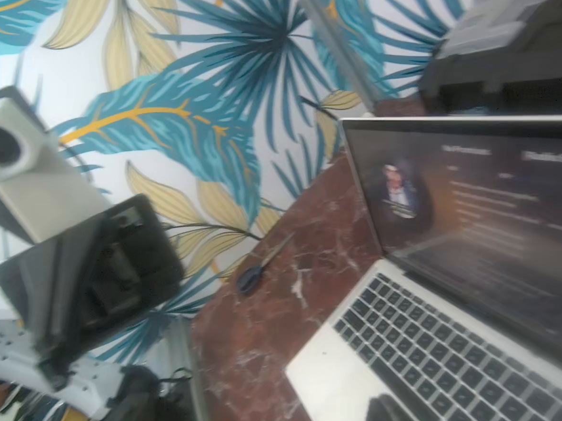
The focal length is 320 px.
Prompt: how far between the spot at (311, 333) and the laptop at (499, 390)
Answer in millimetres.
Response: approximately 247 millimetres

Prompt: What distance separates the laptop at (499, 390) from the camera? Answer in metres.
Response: approximately 0.300 metres

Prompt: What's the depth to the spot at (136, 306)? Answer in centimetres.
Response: approximately 18.3 centimetres

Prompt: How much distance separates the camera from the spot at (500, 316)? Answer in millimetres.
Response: approximately 327 millimetres

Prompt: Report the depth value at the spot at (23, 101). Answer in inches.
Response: approximately 6.8 inches

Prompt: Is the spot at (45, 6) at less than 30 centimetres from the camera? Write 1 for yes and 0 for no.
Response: 0

